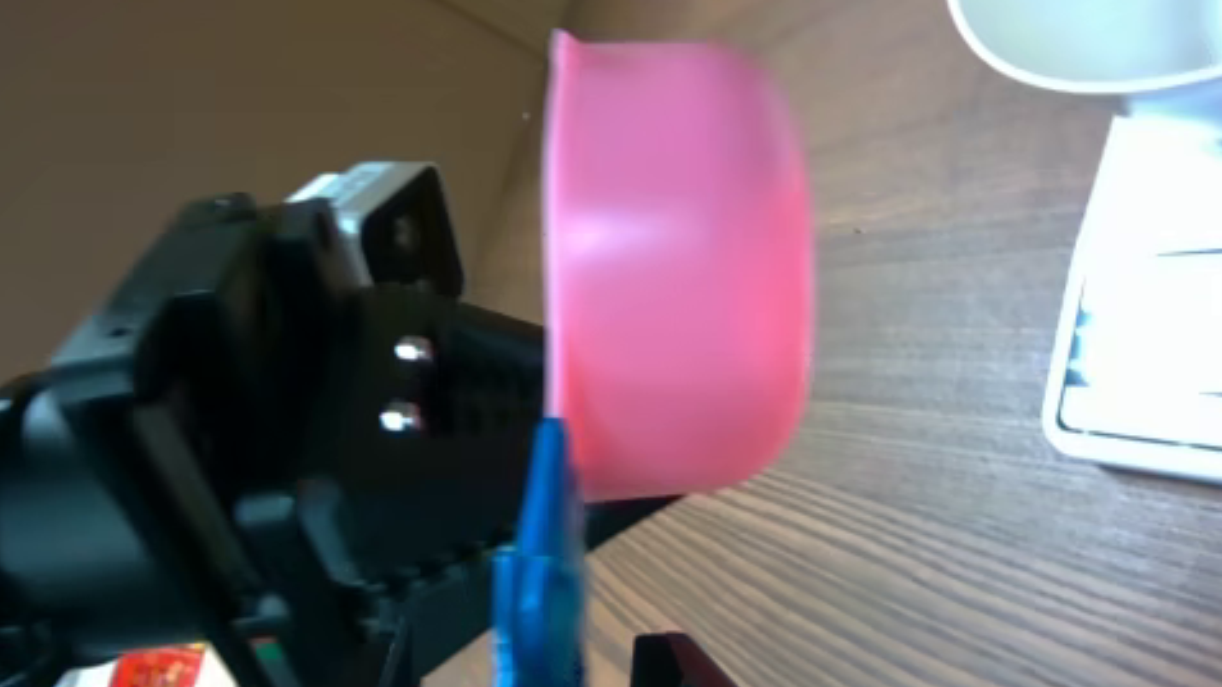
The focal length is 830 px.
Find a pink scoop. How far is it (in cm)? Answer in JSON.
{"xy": [677, 203], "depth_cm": 10.7}
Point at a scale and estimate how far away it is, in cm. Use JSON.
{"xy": [1205, 337], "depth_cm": 22.3}
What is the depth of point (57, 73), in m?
0.76
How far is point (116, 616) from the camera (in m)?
0.14
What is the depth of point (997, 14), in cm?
22.9
